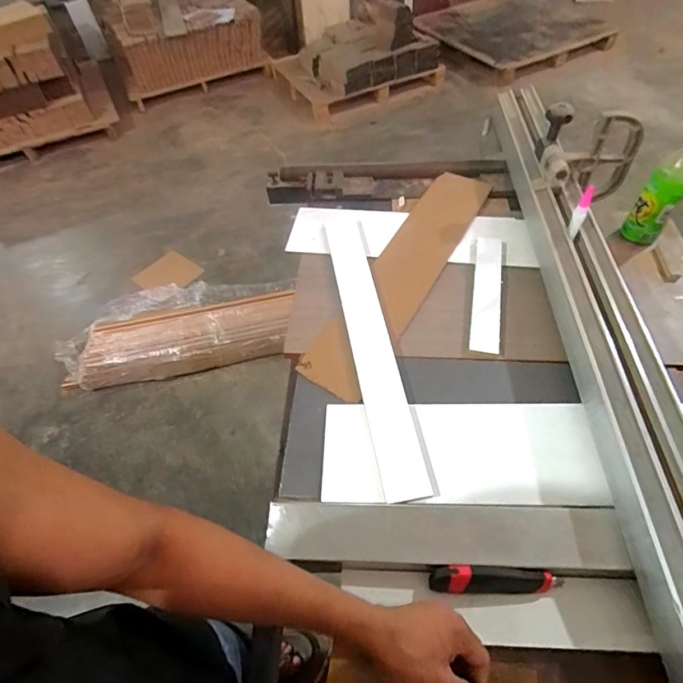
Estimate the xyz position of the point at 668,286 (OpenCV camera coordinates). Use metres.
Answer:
(0.593, -0.100, 0.770)

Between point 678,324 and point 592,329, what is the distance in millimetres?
230

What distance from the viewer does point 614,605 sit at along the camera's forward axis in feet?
1.641

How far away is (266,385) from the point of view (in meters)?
1.596

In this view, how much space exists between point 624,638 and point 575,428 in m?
0.248

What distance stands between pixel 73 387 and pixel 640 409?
1800 millimetres

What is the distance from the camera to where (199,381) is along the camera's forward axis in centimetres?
166.0

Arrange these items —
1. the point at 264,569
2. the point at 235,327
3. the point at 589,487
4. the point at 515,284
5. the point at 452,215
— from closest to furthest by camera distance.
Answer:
1. the point at 264,569
2. the point at 589,487
3. the point at 515,284
4. the point at 452,215
5. the point at 235,327

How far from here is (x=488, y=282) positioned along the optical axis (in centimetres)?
78.5

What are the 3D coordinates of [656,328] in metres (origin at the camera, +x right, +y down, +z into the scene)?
(0.535, -0.022, 0.720)

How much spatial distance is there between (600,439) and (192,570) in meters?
0.504

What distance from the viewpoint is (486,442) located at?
2.013 feet

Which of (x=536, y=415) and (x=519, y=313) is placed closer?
(x=536, y=415)

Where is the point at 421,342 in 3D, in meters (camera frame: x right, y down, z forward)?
(0.137, 0.002, 0.730)

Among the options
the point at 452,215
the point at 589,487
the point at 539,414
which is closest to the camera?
the point at 589,487

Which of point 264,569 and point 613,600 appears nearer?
point 264,569

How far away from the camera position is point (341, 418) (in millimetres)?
661

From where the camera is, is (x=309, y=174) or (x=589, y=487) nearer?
(x=589, y=487)

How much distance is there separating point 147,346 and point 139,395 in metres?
0.193

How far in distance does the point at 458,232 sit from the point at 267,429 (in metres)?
0.975

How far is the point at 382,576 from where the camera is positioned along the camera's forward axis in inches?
20.88

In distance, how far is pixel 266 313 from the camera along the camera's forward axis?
5.504 feet

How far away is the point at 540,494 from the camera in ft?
1.846
